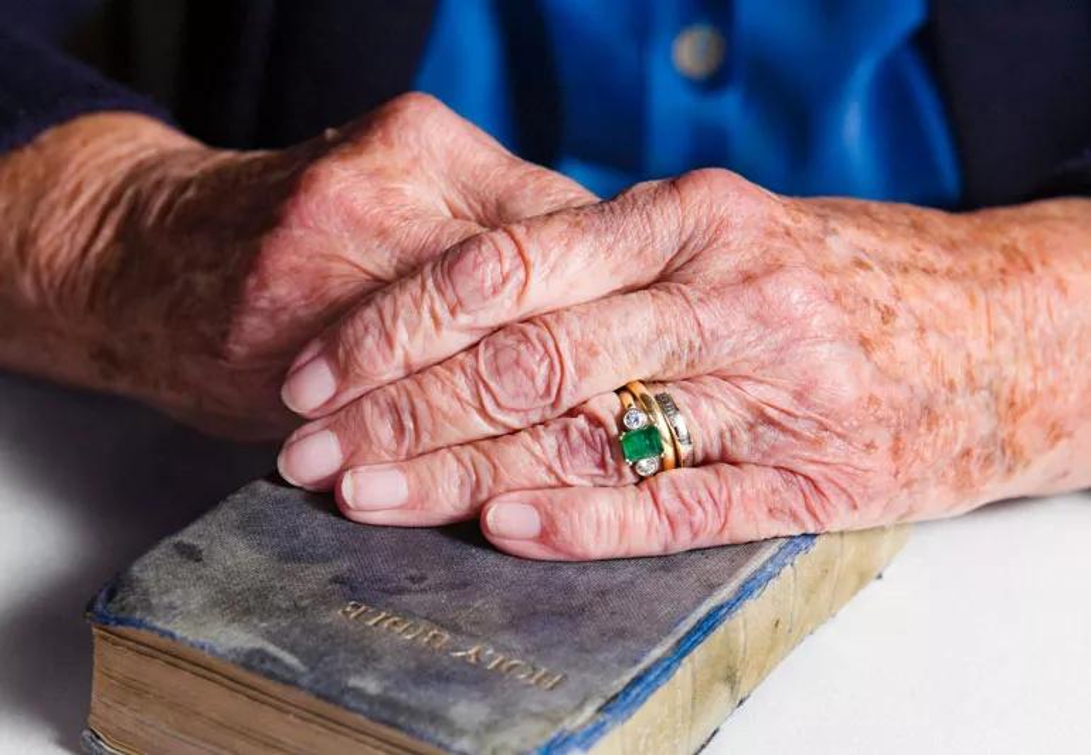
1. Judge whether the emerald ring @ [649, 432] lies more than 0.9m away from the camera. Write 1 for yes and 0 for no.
0
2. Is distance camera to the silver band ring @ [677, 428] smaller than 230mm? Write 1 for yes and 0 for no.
0
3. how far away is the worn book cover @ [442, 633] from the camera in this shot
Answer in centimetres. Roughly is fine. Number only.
36
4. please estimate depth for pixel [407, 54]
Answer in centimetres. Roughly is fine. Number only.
54
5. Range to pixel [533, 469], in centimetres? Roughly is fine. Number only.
40
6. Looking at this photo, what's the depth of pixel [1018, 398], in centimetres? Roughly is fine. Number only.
45
